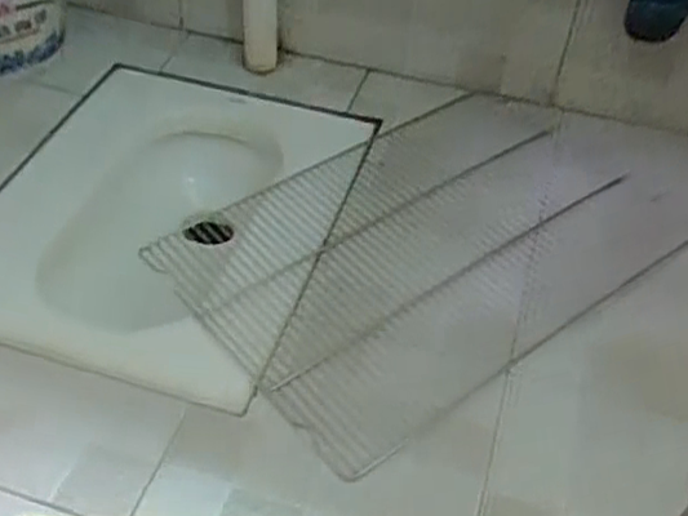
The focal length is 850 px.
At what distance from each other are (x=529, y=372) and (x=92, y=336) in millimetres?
476

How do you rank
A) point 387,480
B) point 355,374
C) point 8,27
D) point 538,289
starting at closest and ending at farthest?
point 387,480, point 355,374, point 538,289, point 8,27

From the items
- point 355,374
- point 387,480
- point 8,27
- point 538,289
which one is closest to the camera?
point 387,480

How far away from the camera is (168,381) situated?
34.34 inches

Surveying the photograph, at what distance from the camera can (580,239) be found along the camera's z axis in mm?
1062

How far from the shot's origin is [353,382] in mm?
895

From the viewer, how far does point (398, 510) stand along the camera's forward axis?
786mm

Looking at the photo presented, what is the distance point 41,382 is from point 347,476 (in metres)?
0.322

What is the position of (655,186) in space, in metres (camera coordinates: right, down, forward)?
(0.417, -0.096, 1.149)

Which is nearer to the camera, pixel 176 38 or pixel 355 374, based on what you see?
pixel 355 374

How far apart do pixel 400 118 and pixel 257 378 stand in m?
0.524

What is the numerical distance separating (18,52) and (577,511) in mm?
992

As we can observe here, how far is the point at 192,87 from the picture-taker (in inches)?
51.20

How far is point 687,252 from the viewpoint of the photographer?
107.7 cm

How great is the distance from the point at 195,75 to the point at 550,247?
0.606m

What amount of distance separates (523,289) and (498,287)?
0.094ft

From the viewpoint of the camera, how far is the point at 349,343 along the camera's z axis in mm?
940

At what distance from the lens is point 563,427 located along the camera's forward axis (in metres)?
0.884

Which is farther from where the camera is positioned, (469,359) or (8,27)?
(8,27)

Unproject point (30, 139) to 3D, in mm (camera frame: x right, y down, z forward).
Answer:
(-479, -181, 1282)

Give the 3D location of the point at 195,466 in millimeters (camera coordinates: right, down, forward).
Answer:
(-140, 196, 795)

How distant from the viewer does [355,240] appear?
1.054 metres
